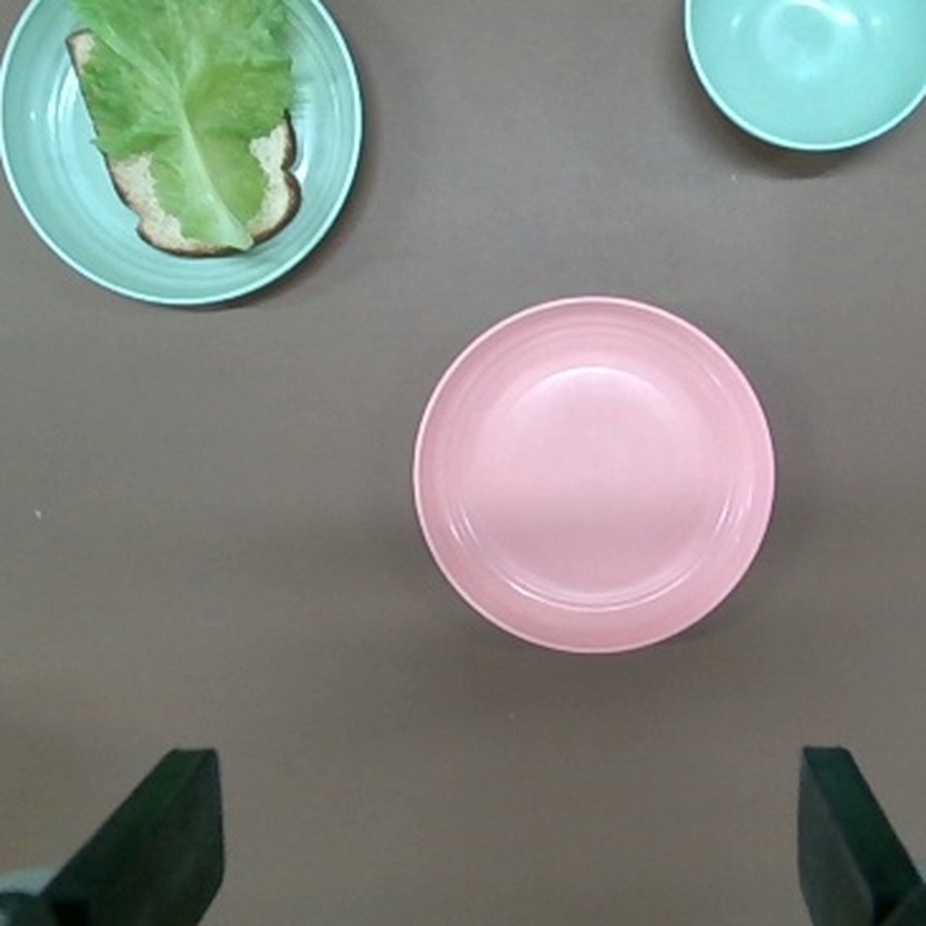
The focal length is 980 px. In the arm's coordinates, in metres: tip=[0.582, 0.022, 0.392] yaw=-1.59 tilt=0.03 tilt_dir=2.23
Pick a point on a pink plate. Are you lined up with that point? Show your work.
Pink plate: pixel (593, 451)
Going straight down, the gripper lands at: (572, 436)
Offset right in the image ~ 0.011 m
Offset up in the image ~ -0.009 m
Image right, in the arm's axes = (cos(yaw), sin(yaw)) = (cos(-1.59), sin(-1.59)) = (-0.019, -1.000)
Image up, in the arm's axes = (-sin(yaw), cos(yaw)) = (1.000, -0.019)
Move = offset right * image right + offset up * image up = 0.011 * (-0.019, -1.000) + (-0.009) * (1.000, -0.019) = (-0.009, -0.011) m
Target = tip + move = (0.582, 0.022) + (-0.009, -0.011) = (0.573, 0.011) m
Distance to move = sqrt((-0.009)**2 + (-0.011)**2) = 0.014 m
Lined up (within 0.02 m)? 0.014 < 0.02, so yes
